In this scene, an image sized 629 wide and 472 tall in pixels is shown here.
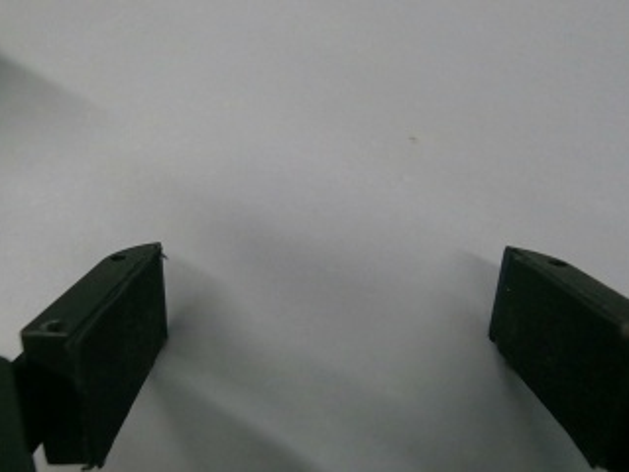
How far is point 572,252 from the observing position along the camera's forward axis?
11.9 cm

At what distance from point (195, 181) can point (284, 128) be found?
33 millimetres

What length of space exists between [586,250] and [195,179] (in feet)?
0.358

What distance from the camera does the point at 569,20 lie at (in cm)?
16.6

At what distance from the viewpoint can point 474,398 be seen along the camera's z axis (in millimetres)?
99

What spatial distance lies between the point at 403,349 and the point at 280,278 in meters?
0.035

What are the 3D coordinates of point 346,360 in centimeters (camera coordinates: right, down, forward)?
(0.7, 2.9, 10.0)

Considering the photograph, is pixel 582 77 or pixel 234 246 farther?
pixel 582 77

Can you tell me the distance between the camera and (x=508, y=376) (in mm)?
96

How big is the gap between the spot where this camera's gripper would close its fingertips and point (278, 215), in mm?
19

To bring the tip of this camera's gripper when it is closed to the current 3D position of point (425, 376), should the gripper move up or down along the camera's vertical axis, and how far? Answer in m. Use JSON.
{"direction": "down", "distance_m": 0.024}

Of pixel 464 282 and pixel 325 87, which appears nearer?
pixel 464 282

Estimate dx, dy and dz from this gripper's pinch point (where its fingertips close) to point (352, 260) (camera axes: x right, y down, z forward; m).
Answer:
(0.009, -0.002, 0.000)

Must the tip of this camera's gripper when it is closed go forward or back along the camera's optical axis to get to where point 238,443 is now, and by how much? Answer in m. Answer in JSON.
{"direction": "back", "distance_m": 0.022}

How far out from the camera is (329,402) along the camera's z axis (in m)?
0.096

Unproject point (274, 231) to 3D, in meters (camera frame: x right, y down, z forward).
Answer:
(-0.011, -0.001, 0.116)

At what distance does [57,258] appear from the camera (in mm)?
108

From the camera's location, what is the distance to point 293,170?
0.413 feet

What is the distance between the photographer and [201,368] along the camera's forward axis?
0.097 m

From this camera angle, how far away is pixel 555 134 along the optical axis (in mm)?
138

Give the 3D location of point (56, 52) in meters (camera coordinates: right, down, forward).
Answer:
(-0.092, -0.066, 0.145)

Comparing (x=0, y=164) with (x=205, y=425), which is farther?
(x=0, y=164)

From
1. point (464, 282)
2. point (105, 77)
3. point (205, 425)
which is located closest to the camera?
point (205, 425)

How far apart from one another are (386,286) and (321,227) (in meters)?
0.023

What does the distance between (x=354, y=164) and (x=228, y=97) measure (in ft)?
0.157

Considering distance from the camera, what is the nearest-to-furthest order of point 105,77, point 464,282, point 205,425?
point 205,425 → point 464,282 → point 105,77

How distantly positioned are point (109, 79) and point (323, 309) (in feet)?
0.350
